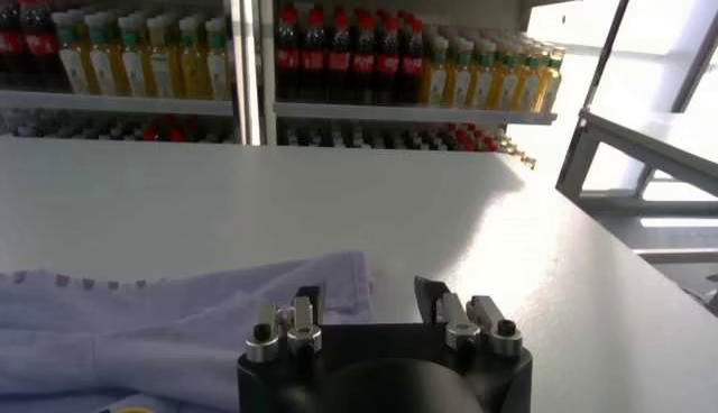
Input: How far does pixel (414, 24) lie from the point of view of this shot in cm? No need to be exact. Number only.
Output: 105
